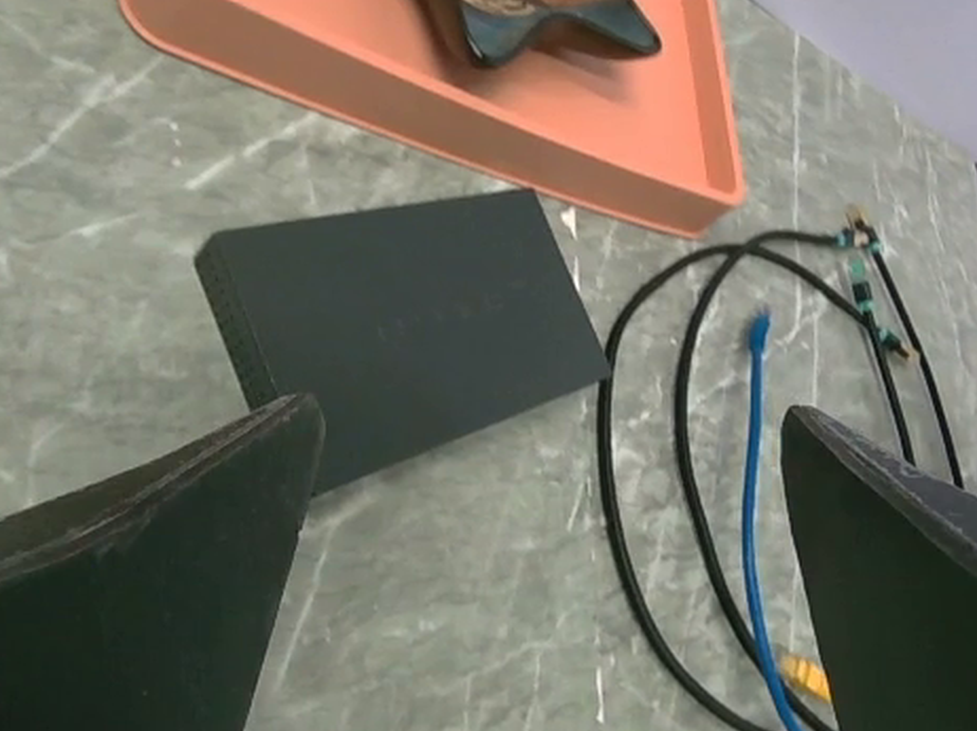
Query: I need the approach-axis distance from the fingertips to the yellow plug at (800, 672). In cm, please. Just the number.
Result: 5.2
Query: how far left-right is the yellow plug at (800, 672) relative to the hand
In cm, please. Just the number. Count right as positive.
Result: 12.1
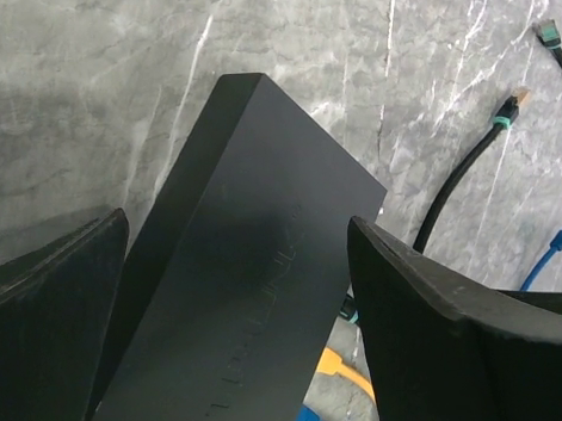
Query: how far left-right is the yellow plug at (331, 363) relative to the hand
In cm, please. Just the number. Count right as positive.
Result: 4.4
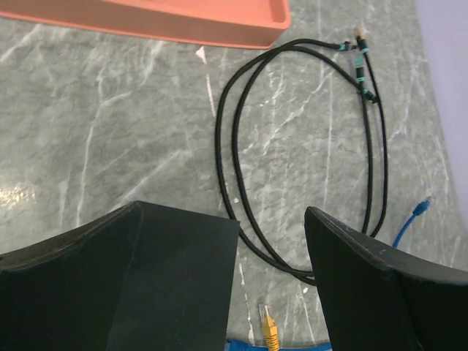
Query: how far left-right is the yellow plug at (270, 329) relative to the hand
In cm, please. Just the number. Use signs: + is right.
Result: 4.5
